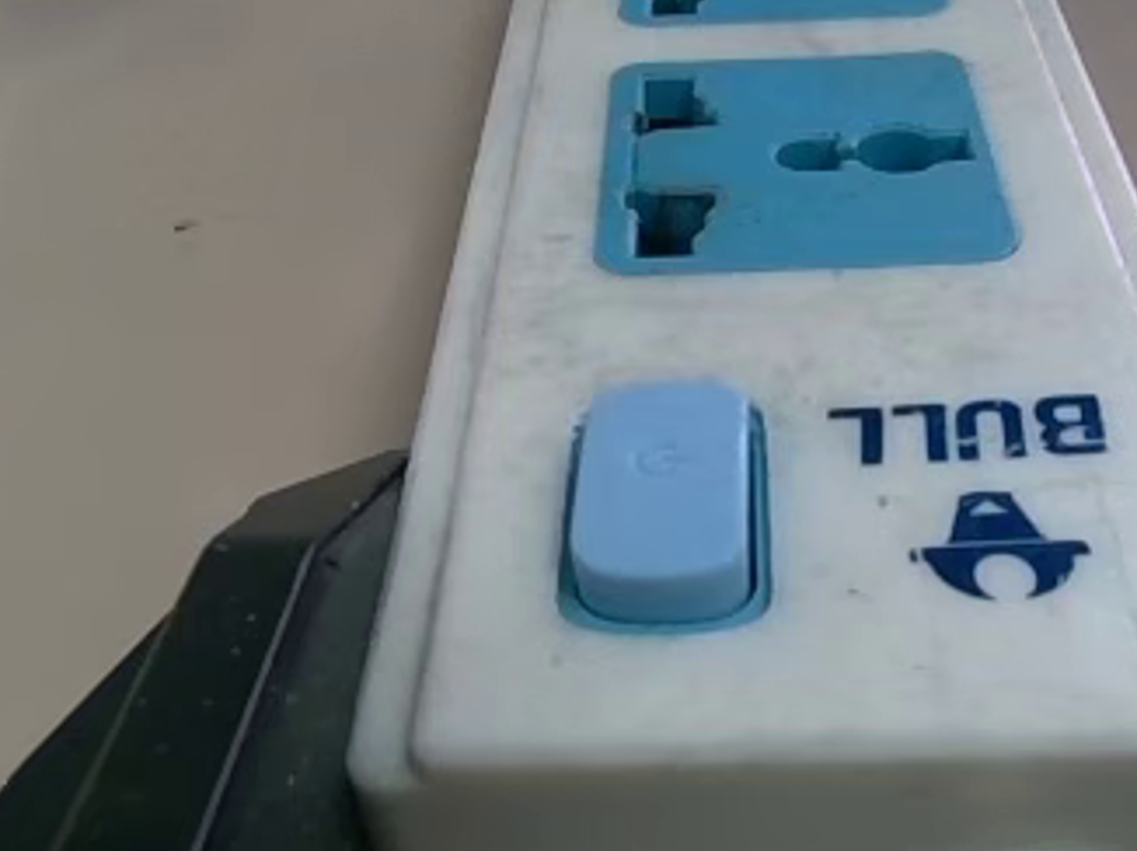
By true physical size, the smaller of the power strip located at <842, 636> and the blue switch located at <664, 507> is the blue switch.
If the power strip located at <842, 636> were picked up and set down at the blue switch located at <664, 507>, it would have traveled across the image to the left.
